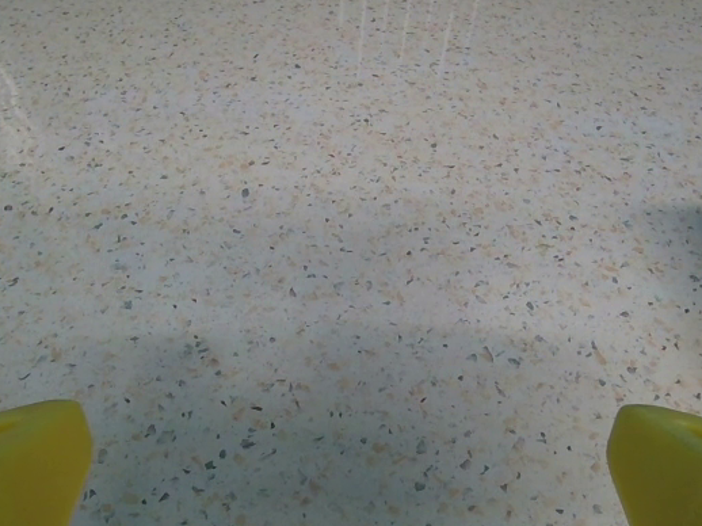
Prompt: Camera distance of the point at [610, 71]? (Unit: millimetres) Format: JSON
Response: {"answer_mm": 312}

Prompt: The point at [346, 343] is how far from the camera? (Unit: millimetres) Format: JSON
Response: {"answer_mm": 187}

Prompt: What's the depth of the point at [502, 396] in this frame? (Unit: millimetres) Format: JSON
Response: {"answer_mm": 179}

Prompt: Please report the distance between the lens and the point at [559, 144]. (Unit: millimetres) Format: JSON
Response: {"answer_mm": 264}

